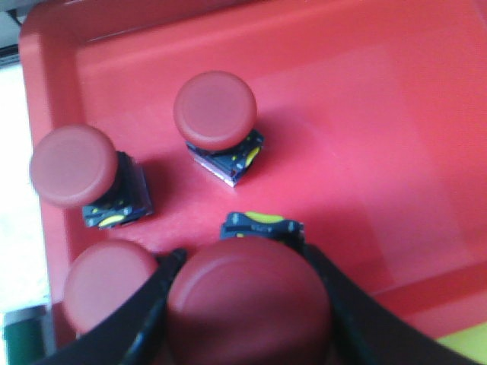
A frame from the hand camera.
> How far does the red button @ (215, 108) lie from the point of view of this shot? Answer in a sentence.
The red button @ (215, 108) is at a depth of 0.171 metres.
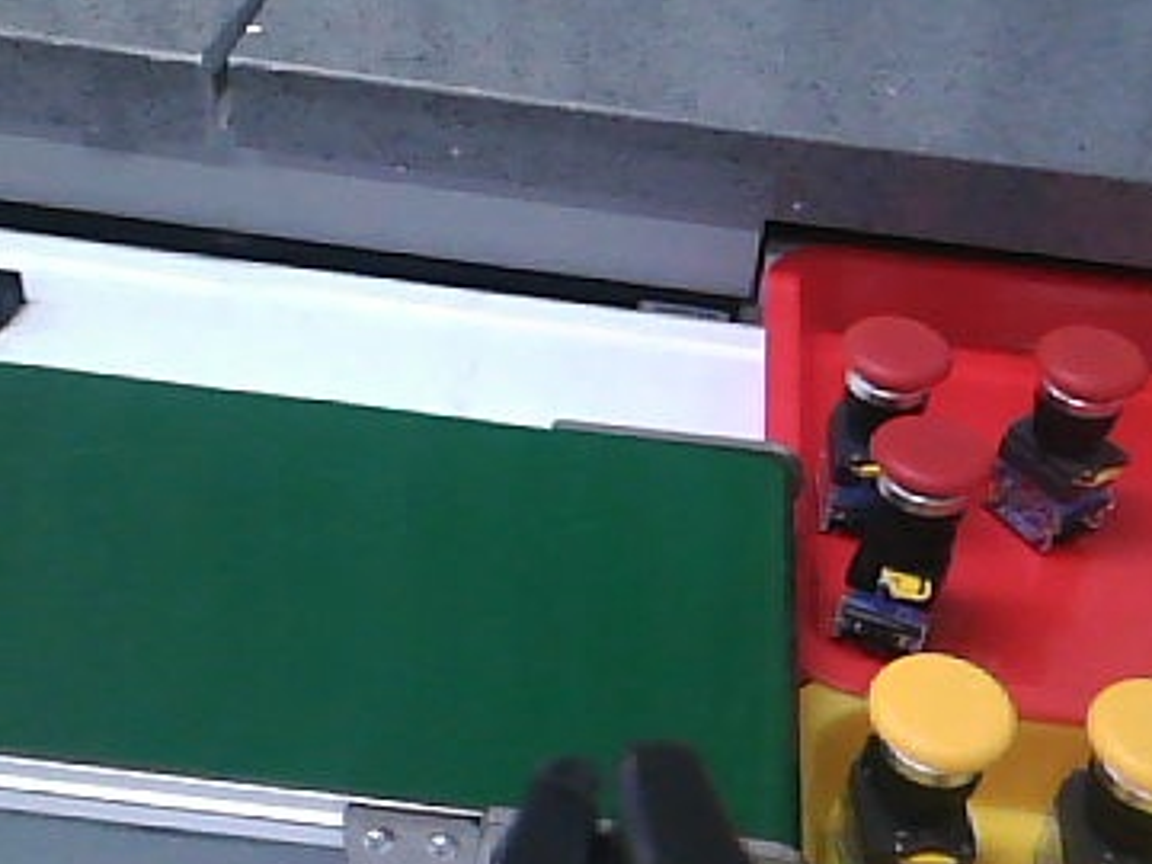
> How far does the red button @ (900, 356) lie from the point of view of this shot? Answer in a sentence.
The red button @ (900, 356) is at a depth of 0.528 metres.
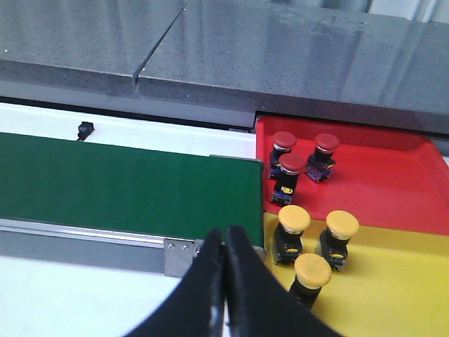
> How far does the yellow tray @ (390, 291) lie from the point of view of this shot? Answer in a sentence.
The yellow tray @ (390, 291) is at a depth of 0.427 metres.
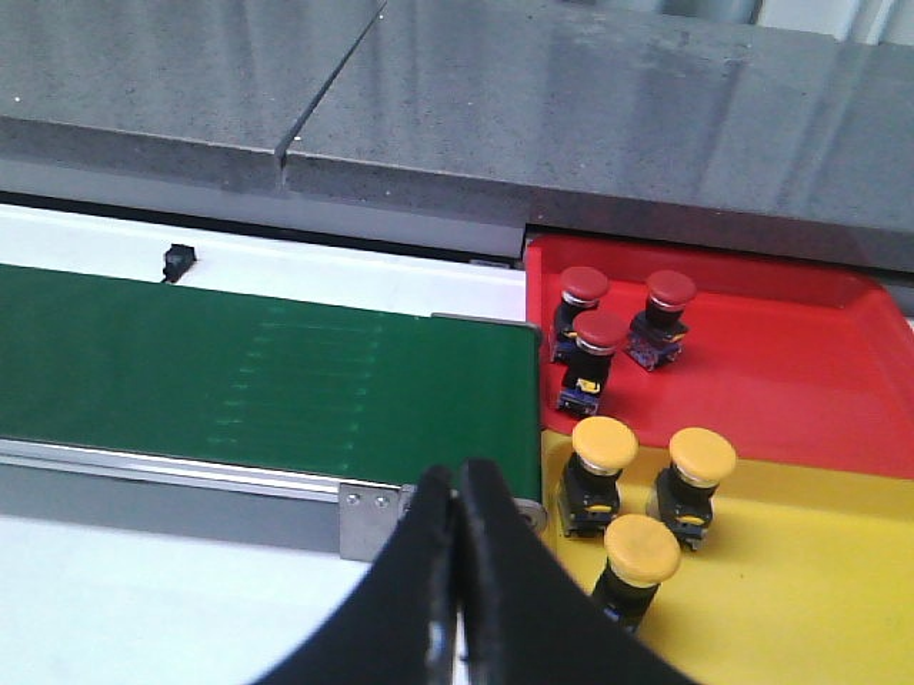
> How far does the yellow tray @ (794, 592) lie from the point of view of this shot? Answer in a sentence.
The yellow tray @ (794, 592) is at a depth of 0.426 metres.
